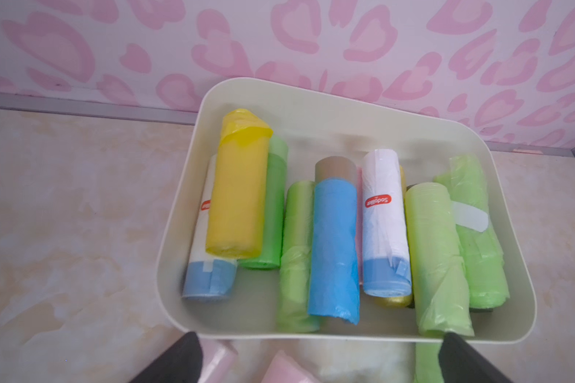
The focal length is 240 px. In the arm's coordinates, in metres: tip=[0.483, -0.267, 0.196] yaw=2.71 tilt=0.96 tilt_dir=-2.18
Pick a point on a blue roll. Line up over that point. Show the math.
Blue roll: at (333, 293)
Going straight down, the gripper lands at: (285, 341)
Gap right in the image ≈ 0.037 m
Gap up in the image ≈ 0.034 m
Image right, in the arm's axes = (cos(yaw), sin(yaw)) = (cos(2.71), sin(2.71)) = (-0.908, 0.418)
Image up, in the arm's axes = (-sin(yaw), cos(yaw)) = (-0.418, -0.908)
Move = gap right · image right + gap up · image up = 0.037 · (-0.908, 0.418) + 0.034 · (-0.418, -0.908) = (-0.048, -0.015) m
Goal = tip + move = (0.483, -0.267) + (-0.048, -0.015) = (0.435, -0.282) m
Length of the move = √((-0.048)² + (-0.015)²) = 0.050 m
Already lined up (within 0.02 m)? 0.050 ≥ 0.02, so no
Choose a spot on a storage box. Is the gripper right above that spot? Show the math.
Storage box: at (324, 124)
Going straight down, the gripper lands at: (285, 341)
Gap right in the image ≈ 0.041 m
Gap up in the image ≈ 0.243 m
Image right, in the arm's axes = (cos(yaw), sin(yaw)) = (cos(2.71), sin(2.71)) = (-0.908, 0.418)
Image up, in the arm's axes = (-sin(yaw), cos(yaw)) = (-0.418, -0.908)
Move = gap right · image right + gap up · image up = 0.041 · (-0.908, 0.418) + 0.243 · (-0.418, -0.908) = (-0.139, -0.204) m
Goal = tip + move = (0.483, -0.267) + (-0.139, -0.204) = (0.344, -0.471) m
Length of the move = √((-0.139)² + (-0.204)²) = 0.247 m
Lined up (within 0.02 m)? 0.247 ≥ 0.02, so no
